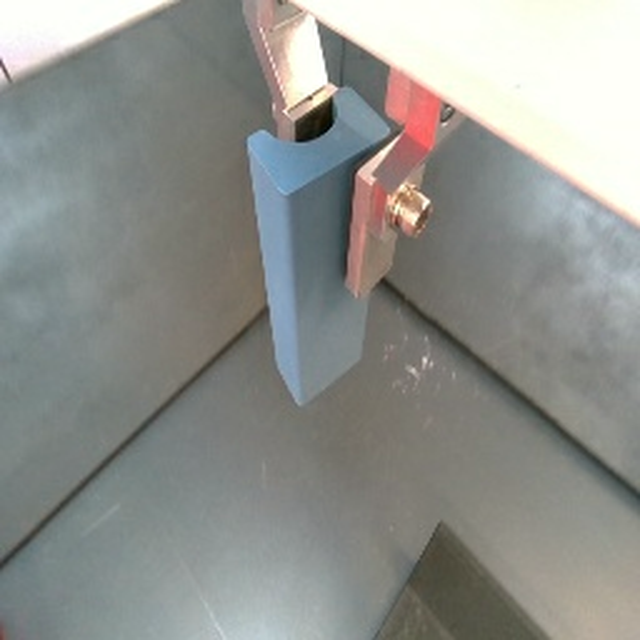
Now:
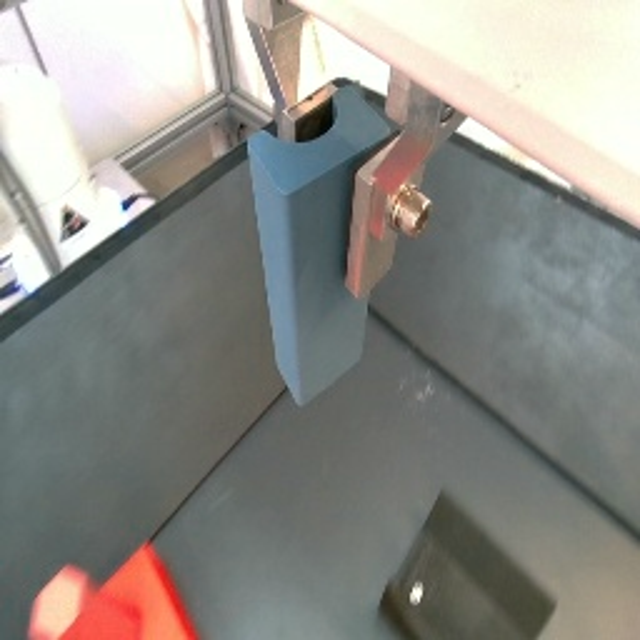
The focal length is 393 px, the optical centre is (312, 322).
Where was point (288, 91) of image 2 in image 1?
moved
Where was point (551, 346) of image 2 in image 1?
[620, 294]
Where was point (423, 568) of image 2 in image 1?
out of view
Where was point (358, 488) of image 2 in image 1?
[313, 507]
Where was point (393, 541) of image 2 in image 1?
[362, 595]
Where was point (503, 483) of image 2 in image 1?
[539, 507]
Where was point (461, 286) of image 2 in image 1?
[477, 208]
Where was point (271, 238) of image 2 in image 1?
moved
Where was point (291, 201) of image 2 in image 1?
moved
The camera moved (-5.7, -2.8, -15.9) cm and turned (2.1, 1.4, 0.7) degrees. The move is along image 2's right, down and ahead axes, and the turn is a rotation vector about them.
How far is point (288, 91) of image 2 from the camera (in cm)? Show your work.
Match in image 1: it moved, so can't triangulate
Estimated depth: about 12.6 cm
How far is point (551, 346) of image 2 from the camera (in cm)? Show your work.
Match in image 1: (620, 294)
Lens distortion: small
With the camera's turn undone = (620, 294) rotated by (-2.1, -1.4, -0.7) degrees = (604, 305)
Disparity in x = 604 - 551 = 53 px
Pixels from centre = 604 - 312 = 292 px
Depth = (focal length * move right - pixels from centre * move ahead) / disparity = (393 * (-5.7) - 292 * (-15.9)) / 53 = (-2240.1 - (-4642.8)) / 53 = 2402.7 / 53 = 45.3 cm
